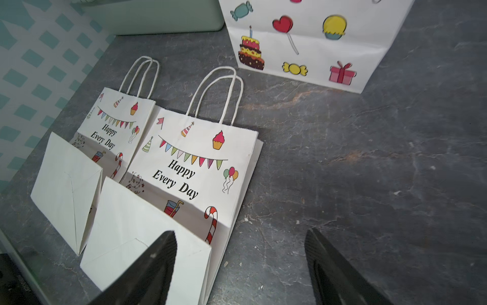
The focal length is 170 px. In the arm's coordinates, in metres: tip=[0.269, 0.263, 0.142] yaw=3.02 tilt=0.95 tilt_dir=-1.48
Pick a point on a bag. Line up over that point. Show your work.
Bag: at (323, 42)
Spot straight below the gripper: (271, 241)
Gap right in the picture ≈ 0.091 m
Gap up in the picture ≈ 0.211 m
Picture right, in the arm's axes = (cos(yaw), sin(yaw)) = (cos(3.02), sin(3.02)) = (-0.993, 0.121)
Picture up, in the arm's axes = (-sin(yaw), cos(yaw)) = (-0.121, -0.993)
Move = gap right × picture right + gap up × picture up = 0.091 × (-0.993, 0.121) + 0.211 × (-0.121, -0.993) = (-0.116, -0.199) m
New position = tip + move = (0.269, 0.263) + (-0.116, -0.199) = (0.153, 0.064) m
Length of the move = √((-0.116)² + (-0.199)²) = 0.230 m
Already lined up (within 0.02 m)? 0.230 ≥ 0.02, so no
